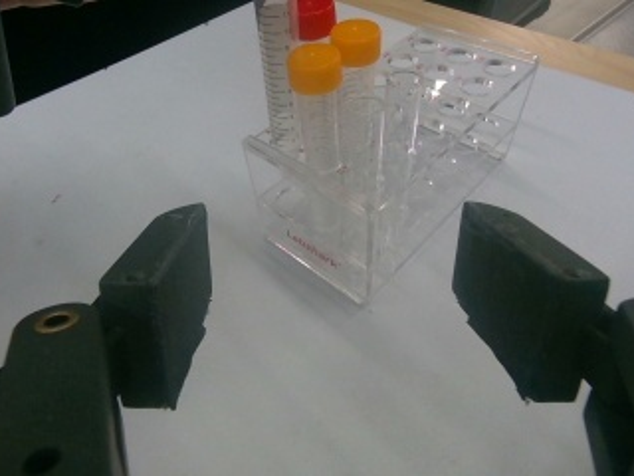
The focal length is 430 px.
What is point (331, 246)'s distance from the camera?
21.4cm

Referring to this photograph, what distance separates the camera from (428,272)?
0.792ft

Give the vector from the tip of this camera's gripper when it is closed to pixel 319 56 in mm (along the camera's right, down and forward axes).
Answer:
(-4, -74, 47)

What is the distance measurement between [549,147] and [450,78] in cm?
11.1

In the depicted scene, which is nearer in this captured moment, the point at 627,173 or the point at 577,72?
the point at 627,173

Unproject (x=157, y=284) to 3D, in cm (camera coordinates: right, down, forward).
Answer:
(-2.6, 0.8, 6.9)

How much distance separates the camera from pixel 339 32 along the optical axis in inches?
6.82

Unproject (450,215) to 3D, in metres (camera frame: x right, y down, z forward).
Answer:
(0.082, -0.014, 0.267)

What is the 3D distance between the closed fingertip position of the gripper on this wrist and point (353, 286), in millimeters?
113

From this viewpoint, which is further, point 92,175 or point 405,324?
point 92,175

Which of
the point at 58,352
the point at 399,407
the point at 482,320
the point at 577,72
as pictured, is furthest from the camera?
the point at 577,72

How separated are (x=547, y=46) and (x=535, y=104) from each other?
14.4cm

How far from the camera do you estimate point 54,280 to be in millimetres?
252

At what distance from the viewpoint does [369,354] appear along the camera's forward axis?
21.2 centimetres

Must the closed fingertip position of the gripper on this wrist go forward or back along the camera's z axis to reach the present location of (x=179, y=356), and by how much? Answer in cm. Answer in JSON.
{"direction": "back", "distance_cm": 3.3}

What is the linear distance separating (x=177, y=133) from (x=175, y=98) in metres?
0.055

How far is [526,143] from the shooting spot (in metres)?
0.308

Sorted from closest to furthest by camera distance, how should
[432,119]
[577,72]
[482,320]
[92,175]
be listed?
1. [482,320]
2. [432,119]
3. [92,175]
4. [577,72]

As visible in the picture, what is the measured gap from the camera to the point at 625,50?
1.695 m

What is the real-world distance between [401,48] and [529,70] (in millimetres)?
75

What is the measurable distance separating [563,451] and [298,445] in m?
0.110

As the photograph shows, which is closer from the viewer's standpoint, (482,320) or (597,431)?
(597,431)

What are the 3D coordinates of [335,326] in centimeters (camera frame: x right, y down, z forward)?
(1.0, 4.6, 22.3)

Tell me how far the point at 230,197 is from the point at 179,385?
222 millimetres

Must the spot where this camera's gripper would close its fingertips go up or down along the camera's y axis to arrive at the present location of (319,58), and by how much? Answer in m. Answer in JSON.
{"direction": "up", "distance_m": 0.073}

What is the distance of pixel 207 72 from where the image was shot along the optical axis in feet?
1.325

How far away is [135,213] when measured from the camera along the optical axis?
0.938ft
